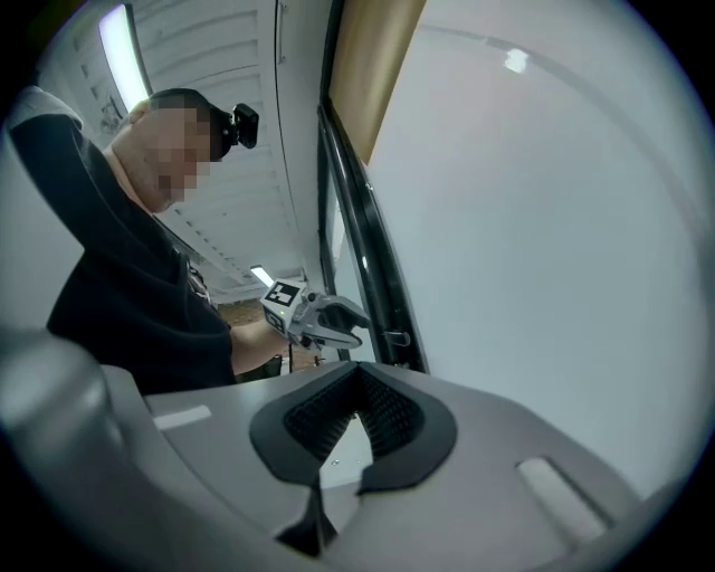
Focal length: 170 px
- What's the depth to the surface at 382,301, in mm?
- 480 millimetres.
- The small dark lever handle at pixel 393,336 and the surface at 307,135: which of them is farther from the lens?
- The surface at 307,135.
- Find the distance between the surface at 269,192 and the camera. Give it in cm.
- 175.1 centimetres.
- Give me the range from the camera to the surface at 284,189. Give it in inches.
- 68.4 inches.
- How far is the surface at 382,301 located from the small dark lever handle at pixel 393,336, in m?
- 0.105 metres.
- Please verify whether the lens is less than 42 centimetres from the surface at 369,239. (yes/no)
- No.
